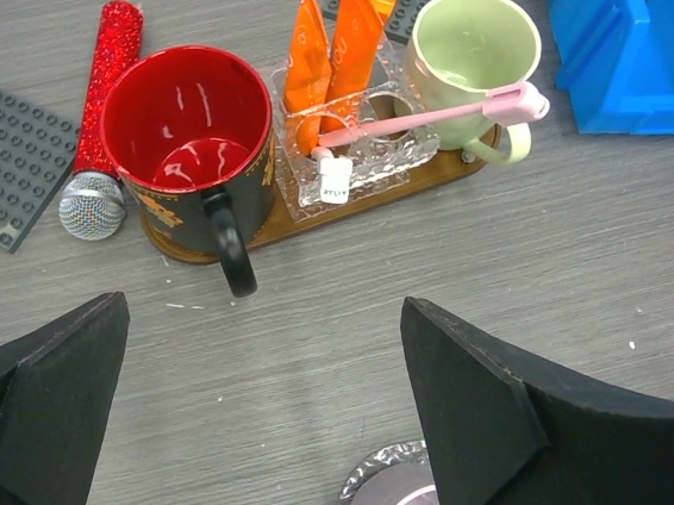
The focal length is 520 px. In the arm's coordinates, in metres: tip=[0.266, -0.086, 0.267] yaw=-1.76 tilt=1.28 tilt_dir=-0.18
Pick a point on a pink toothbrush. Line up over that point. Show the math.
Pink toothbrush: pixel (515, 104)
Spot straight below the gripper: (275, 403)
Error right in the picture ≈ 0.128 m
Error up in the picture ≈ 0.128 m
Picture right, in the arm's axes = (cos(yaw), sin(yaw)) = (cos(-1.76), sin(-1.76)) = (-0.188, -0.982)
Picture up, in the arm's axes = (-sin(yaw), cos(yaw)) = (0.982, -0.188)
Move = error right × picture right + error up × picture up = 0.128 × (-0.188, -0.982) + 0.128 × (0.982, -0.188) = (0.102, -0.150) m
Target = tip + move = (0.266, -0.086) + (0.102, -0.150) = (0.368, -0.236) m
Distance to move = √(0.102² + (-0.150)²) = 0.181 m
Lined up before the move (within 0.02 m)? 0.181 ≥ 0.02, so no
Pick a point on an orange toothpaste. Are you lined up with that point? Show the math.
Orange toothpaste: pixel (307, 74)
Spot straight below the gripper: (275, 403)
Error right in the picture ≈ 0.023 m
Error up in the picture ≈ 0.178 m
Picture right, in the arm's axes = (cos(yaw), sin(yaw)) = (cos(-1.76), sin(-1.76)) = (-0.188, -0.982)
Picture up, in the arm's axes = (-sin(yaw), cos(yaw)) = (0.982, -0.188)
Move = error right × picture right + error up × picture up = 0.023 × (-0.188, -0.982) + 0.178 × (0.982, -0.188) = (0.170, -0.056) m
Target = tip + move = (0.266, -0.086) + (0.170, -0.056) = (0.436, -0.142) m
Distance to move = √(0.170² + (-0.056)²) = 0.179 m
Lined up (within 0.02 m)? 0.179 ≥ 0.02, so no
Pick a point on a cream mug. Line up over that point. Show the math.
Cream mug: pixel (473, 55)
Spot straight below the gripper: (275, 403)
Error right in the picture ≈ 0.161 m
Error up in the picture ≈ 0.256 m
Picture right, in the arm's axes = (cos(yaw), sin(yaw)) = (cos(-1.76), sin(-1.76)) = (-0.188, -0.982)
Picture up, in the arm's axes = (-sin(yaw), cos(yaw)) = (0.982, -0.188)
Move = error right × picture right + error up × picture up = 0.161 × (-0.188, -0.982) + 0.256 × (0.982, -0.188) = (0.221, -0.206) m
Target = tip + move = (0.266, -0.086) + (0.221, -0.206) = (0.487, -0.292) m
Distance to move = √(0.221² + (-0.206)²) = 0.302 m
Lined up before the move (within 0.02 m)? 0.302 ≥ 0.02, so no
